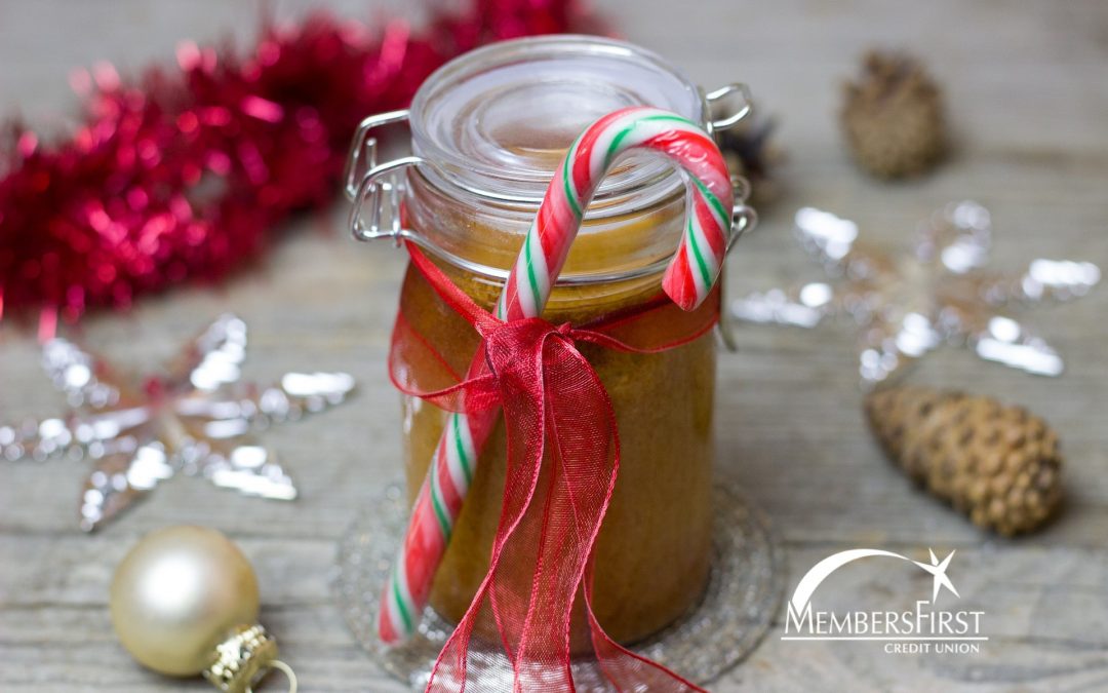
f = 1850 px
Prompt: How far from the camera would you say the candy cane located at (533, 297) is?
Response: roughly 43.5 centimeters

Prompt: Is the glass mason jar located at (604, 275) further away from the camera than the pine cone located at (972, 454)?
Response: no

Prompt: Is it more than 40 centimeters from the camera to point (899, 317)?
Response: yes

